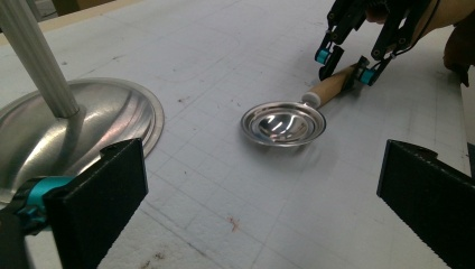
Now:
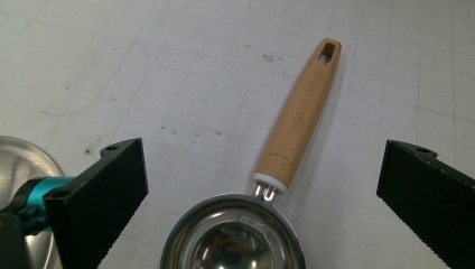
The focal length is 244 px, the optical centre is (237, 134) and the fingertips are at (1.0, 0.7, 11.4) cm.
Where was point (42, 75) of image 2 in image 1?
[160, 61]
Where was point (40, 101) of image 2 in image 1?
[156, 72]
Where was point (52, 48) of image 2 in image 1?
[170, 51]
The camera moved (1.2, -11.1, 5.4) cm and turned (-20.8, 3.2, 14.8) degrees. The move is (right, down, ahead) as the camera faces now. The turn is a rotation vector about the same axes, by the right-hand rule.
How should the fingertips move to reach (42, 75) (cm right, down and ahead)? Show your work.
Match in image 1: (160, 61)
Lens distortion: small
With the camera's turn undone = (160, 61) rotated by (20.8, -3.2, -14.8) degrees = (96, -23)
Parallax in y = -23 - 75 = -98 px
Pixels from centre = -23 - 134 = -157 px
Depth = (focal length · move down - pixels from centre · move ahead) / parallax = (244 · (-11.1) - (-157) · 5.4) / (-98) = (-2708.4 - (-847.8)) / (-98) = -1860.6 / (-98) = 19.0 cm
Right of the camera ≈ -15.4 cm
Down from the camera ≈ -4.6 cm
From the fingertips = (right, down, depth) - fingertips = (-15.4, -4.6, 19.0) - (1.0, 0.7, 11.4) = (-16.4, -5.3, 7.6) cm
Between the fingers? no
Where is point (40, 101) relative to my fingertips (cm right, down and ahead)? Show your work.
Match in image 1: (156, 72)
Lens distortion: small
With the camera's turn undone = (156, 72) rotated by (20.8, -3.2, -14.8) degrees = (97, -7)
Parallax in y = -7 - 101 = -108 px
Pixels from centre = -7 - 134 = -141 px
Depth = (focal length · move down - pixels from centre · move ahead) / parallax = (244 · (-11.1) - (-141) · 5.4) / (-108) = (-2708.4 - (-761.4)) / (-108) = -1947 / (-108) = 18.0 cm
Right of the camera ≈ -14.7 cm
Down from the camera ≈ -2.5 cm
From the fingertips = (right, down, depth) - fingertips = (-14.7, -2.5, 18.0) - (1.0, 0.7, 11.4) = (-15.7, -3.2, 6.6) cm
Between the fingers? no
